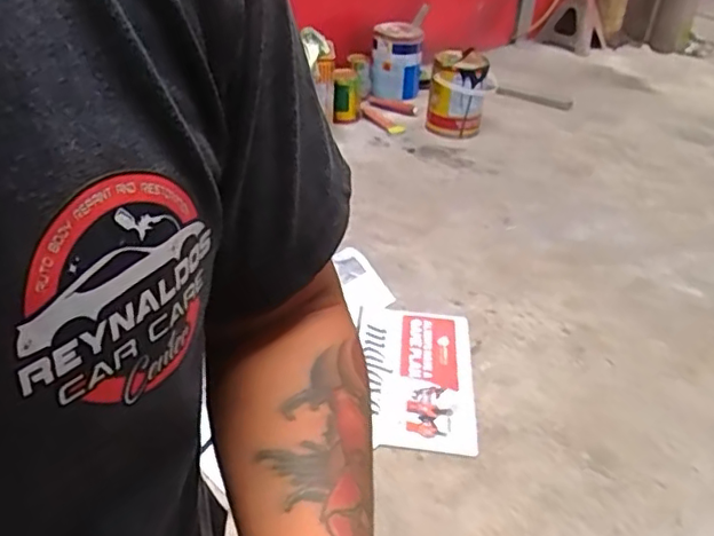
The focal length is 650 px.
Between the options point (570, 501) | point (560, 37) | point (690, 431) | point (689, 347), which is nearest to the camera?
point (570, 501)

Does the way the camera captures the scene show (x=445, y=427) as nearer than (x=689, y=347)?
Yes

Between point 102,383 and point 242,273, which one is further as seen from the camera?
point 242,273

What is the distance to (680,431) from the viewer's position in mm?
1005

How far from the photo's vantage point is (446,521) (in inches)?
33.14

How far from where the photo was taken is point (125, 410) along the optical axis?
0.691 ft

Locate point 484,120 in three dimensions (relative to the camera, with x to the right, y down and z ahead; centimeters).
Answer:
(35.8, -41.2, 181.8)

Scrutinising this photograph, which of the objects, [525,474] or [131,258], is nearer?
[131,258]

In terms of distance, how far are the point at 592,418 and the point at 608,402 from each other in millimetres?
47

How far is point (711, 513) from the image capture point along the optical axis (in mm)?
894

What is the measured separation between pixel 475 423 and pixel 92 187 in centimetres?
87.3

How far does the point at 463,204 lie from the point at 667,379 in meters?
0.596

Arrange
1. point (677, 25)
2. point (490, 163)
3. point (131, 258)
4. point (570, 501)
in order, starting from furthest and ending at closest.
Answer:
point (677, 25) > point (490, 163) > point (570, 501) > point (131, 258)

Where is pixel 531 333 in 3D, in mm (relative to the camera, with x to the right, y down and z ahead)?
(313, 118, 1162)

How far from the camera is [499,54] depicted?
97.57 inches

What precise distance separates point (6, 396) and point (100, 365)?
0.027 meters

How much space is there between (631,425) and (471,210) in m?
0.644

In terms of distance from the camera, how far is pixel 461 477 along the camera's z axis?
90.3 cm

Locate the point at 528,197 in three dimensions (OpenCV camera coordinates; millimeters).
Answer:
(402, -165, 1522)

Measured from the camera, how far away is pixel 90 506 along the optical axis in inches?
8.64

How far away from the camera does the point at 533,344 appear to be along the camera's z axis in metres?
1.140

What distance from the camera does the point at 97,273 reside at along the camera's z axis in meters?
0.190

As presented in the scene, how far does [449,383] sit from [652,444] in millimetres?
317
